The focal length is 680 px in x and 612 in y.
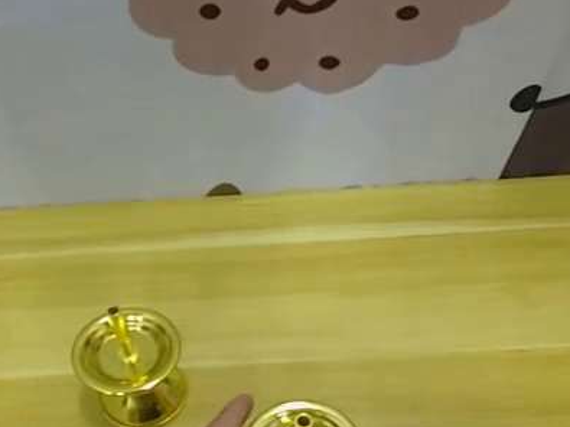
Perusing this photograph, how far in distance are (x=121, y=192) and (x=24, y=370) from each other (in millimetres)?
206

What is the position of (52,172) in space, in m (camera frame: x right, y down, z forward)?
(-0.212, -0.041, 0.602)

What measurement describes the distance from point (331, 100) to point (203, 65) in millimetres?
114

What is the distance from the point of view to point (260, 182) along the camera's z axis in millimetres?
645

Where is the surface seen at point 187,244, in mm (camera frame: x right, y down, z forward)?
(-88, 31, 603)

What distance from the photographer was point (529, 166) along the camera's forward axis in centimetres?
66.3

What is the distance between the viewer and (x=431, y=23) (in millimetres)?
505

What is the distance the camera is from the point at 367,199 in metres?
0.646

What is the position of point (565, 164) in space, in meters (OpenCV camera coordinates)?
(0.265, -0.051, 0.662)

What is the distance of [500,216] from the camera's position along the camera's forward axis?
25.00 inches

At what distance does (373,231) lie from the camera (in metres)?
0.615

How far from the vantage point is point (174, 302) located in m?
0.559

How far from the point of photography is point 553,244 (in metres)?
0.614

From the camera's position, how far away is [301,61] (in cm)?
52.7
